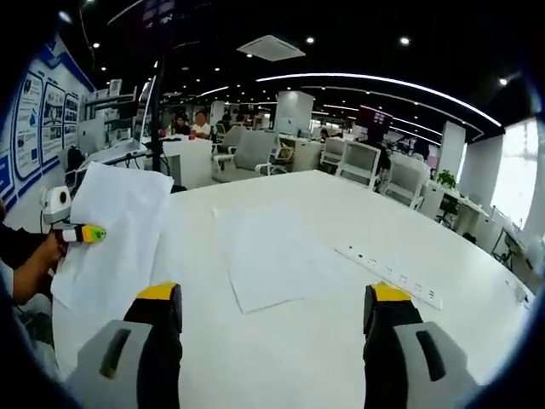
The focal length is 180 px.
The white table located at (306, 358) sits 15.2 centimeters from the camera.
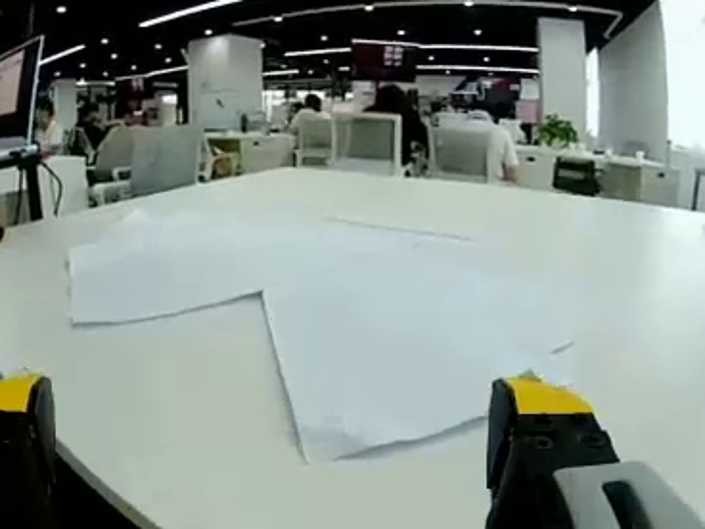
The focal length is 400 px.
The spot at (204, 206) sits 77.5 centimeters from the camera.
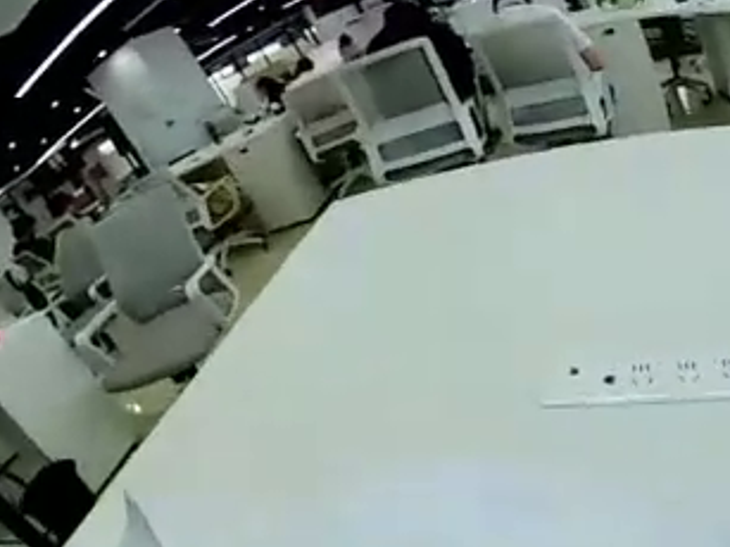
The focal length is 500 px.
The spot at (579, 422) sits 34.3 centimeters from the camera.
